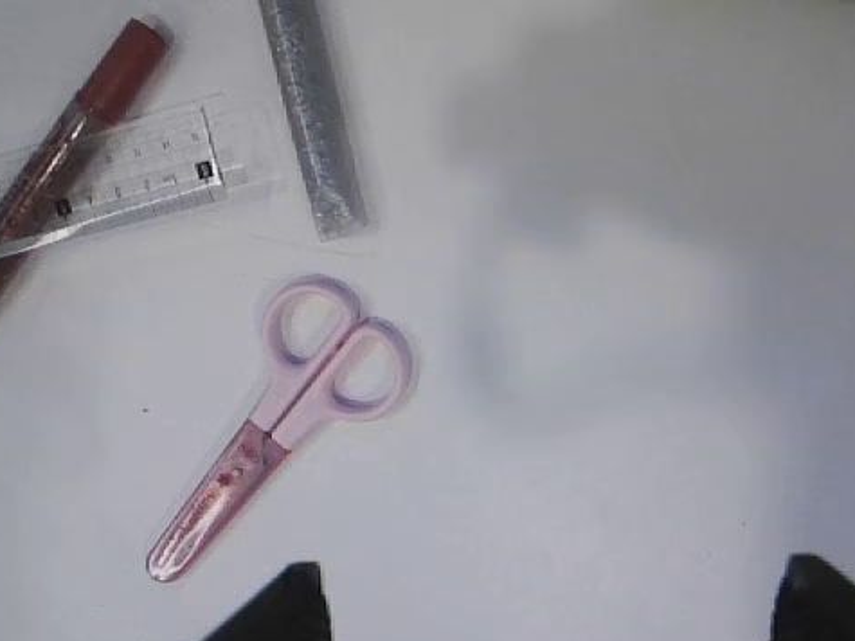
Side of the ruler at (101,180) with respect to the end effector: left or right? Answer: left
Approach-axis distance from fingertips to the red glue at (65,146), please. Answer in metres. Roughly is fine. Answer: about 0.20 metres
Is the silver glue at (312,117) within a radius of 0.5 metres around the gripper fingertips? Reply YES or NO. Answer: YES
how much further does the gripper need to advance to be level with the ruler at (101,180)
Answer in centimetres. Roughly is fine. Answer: about 20 centimetres
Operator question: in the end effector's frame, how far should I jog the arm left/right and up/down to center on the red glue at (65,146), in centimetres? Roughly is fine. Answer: left 15 centimetres, up 3 centimetres
